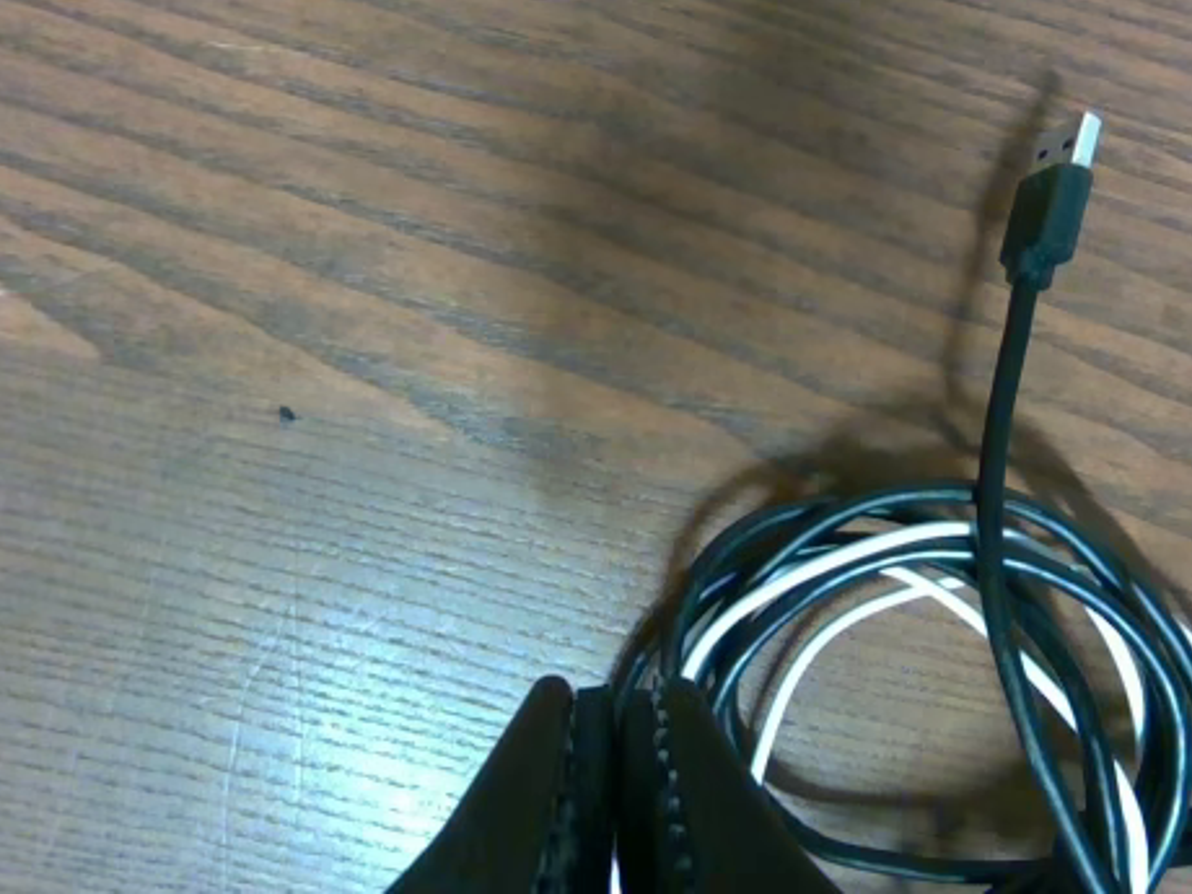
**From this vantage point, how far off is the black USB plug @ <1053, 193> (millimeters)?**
From where the picture was taken, the black USB plug @ <1053, 193> is about 157 mm away.

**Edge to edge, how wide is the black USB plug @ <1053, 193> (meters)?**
Side to side, the width of the black USB plug @ <1053, 193> is about 0.013 m.

